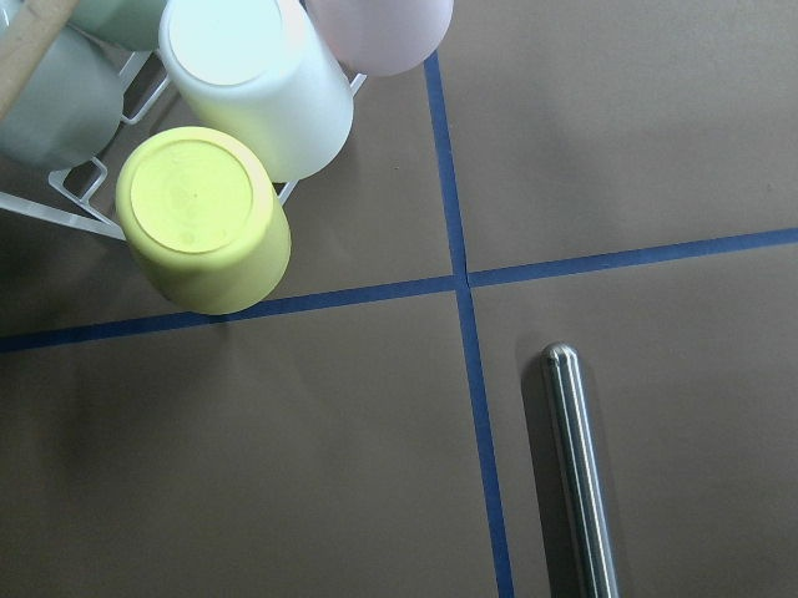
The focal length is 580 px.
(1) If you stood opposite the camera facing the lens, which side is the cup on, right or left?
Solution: Right
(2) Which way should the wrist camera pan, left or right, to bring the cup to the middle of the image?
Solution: Left
